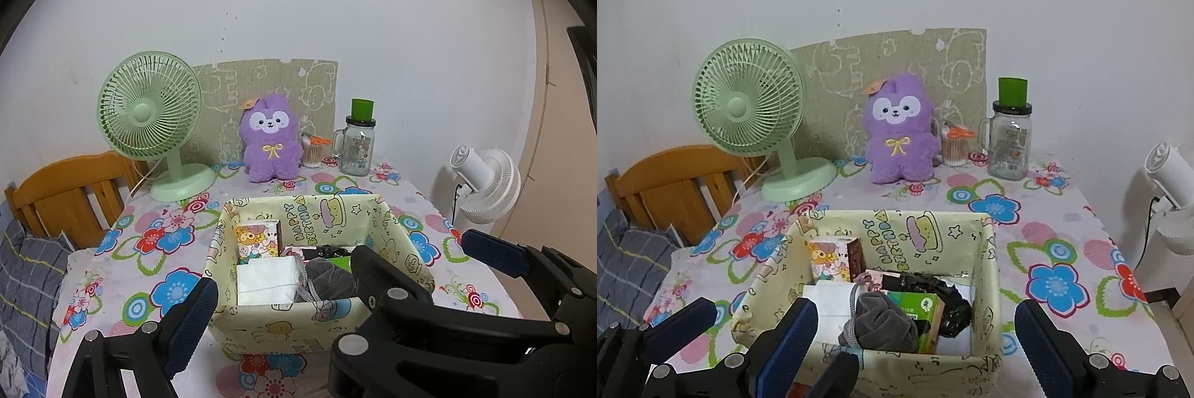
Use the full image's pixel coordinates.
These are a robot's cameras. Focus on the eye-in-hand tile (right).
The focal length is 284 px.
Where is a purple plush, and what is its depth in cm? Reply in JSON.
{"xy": [902, 132], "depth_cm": 49.2}
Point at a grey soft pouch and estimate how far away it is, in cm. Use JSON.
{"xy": [886, 323], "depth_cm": 19.6}
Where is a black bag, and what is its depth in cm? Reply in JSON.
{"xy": [946, 302], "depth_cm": 25.6}
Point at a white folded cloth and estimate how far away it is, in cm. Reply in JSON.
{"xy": [831, 302], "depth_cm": 24.4}
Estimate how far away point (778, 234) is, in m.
0.429
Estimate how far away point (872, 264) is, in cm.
30.6
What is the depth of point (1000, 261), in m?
0.345
